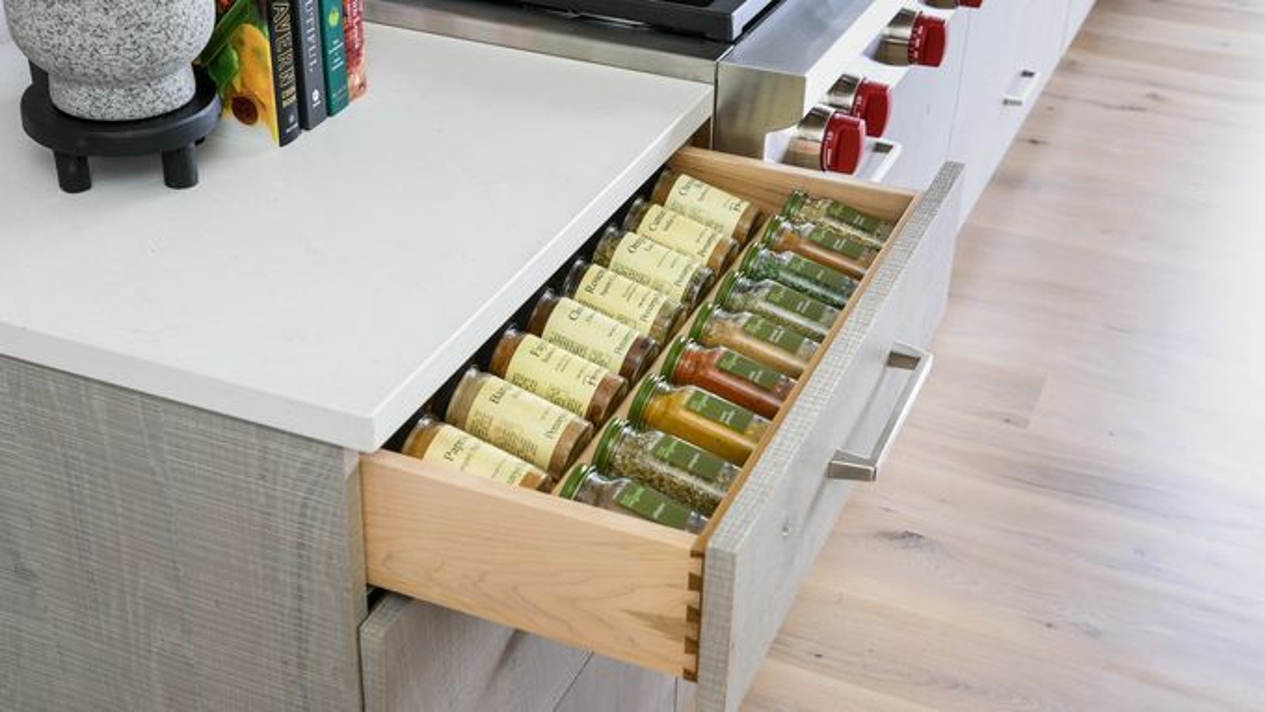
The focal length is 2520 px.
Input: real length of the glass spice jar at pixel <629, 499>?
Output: about 0.10m
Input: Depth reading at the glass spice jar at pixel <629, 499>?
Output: about 1.69m
